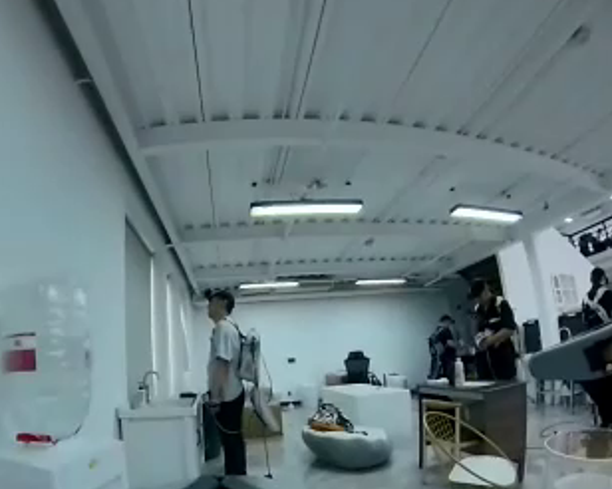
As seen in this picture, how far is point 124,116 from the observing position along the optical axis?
1782 mm

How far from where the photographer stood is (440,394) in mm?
2237

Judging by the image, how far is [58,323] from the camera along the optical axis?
585 mm

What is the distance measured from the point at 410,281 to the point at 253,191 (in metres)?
3.582

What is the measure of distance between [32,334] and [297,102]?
2296mm

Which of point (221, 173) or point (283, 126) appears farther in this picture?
point (221, 173)

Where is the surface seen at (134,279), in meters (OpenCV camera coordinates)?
(-1.709, 0.288, 2.686)

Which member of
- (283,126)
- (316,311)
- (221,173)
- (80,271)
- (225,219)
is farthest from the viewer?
(316,311)

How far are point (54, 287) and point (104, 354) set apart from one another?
102.7 cm

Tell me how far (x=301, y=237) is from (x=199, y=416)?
2777 mm

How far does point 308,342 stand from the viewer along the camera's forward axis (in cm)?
497.6

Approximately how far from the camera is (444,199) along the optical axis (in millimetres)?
4141

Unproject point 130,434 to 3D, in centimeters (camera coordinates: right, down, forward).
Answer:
(-103.6, 114.0, 135.4)

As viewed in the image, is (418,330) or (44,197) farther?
(418,330)

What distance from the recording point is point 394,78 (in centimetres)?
226.3

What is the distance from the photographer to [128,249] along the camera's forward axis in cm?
262.6

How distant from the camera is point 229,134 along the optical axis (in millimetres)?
2302

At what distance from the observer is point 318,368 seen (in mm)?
4859

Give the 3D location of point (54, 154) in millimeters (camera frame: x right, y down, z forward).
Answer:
(-1125, -513, 1125)

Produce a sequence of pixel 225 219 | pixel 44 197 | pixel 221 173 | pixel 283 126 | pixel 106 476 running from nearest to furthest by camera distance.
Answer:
pixel 106 476 → pixel 44 197 → pixel 283 126 → pixel 221 173 → pixel 225 219

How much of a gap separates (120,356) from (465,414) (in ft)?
8.455

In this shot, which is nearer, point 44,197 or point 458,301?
point 44,197

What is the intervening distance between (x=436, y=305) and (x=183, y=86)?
5452mm
